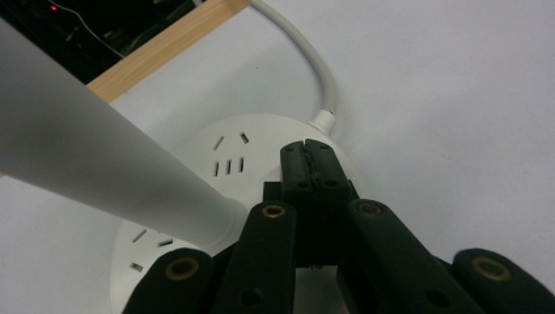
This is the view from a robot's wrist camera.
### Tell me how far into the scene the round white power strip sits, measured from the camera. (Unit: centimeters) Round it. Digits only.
13

